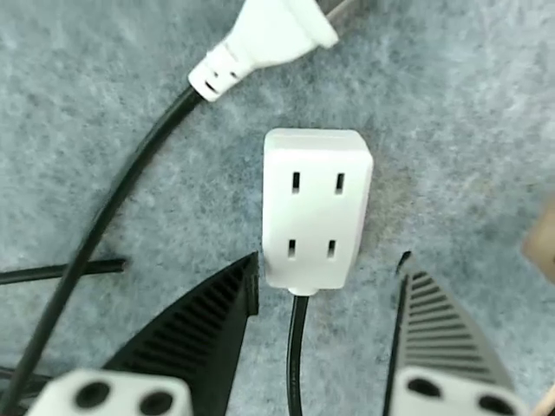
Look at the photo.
- Tell me the distance between the camera and the outlet block @ 316,199.
- Around 0.108m.
- Give me the depth of the spot at pixel 126,89.
- Around 0.110m.
- Tell me if the spot at pixel 154,275 is beyond 0.28m from the camera.
- No.
- Which is nearer in depth, the spot at pixel 139,211 or the loose plug @ 273,35?
- The loose plug @ 273,35.
- As seen in the photo, which lies farther from the camera: the spot at pixel 453,174 or the spot at pixel 525,361?
- The spot at pixel 525,361.
- How far away does the spot at pixel 202,367 sit from the point where this was shot?
- Around 0.084m.
- depth of the spot at pixel 125,284
- Around 0.146m.
